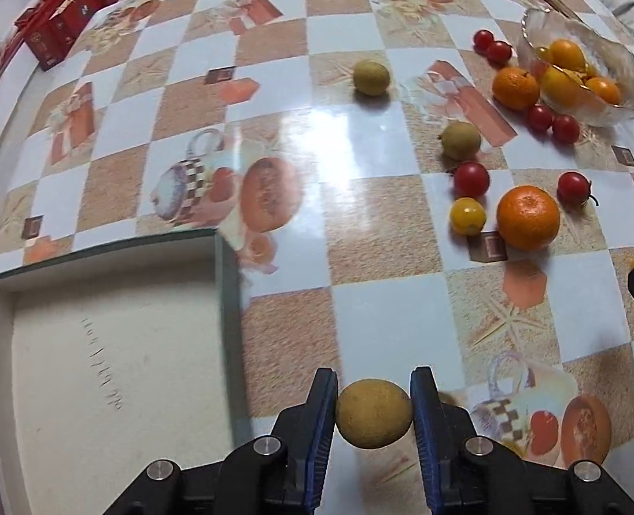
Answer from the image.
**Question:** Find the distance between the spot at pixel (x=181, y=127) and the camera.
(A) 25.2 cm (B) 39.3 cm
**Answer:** A

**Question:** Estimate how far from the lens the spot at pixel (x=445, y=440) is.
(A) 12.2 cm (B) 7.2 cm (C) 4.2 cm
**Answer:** B

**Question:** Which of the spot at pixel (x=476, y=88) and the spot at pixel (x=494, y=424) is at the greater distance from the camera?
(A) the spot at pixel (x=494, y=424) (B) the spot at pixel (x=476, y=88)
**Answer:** B

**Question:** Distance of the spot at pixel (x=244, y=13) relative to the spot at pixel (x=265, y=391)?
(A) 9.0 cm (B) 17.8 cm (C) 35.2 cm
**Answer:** C

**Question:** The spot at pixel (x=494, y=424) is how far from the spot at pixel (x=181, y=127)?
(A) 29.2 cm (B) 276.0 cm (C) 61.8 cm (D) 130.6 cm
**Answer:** A

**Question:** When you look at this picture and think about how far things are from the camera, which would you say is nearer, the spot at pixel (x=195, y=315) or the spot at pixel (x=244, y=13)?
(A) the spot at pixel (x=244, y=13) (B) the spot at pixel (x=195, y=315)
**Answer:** B

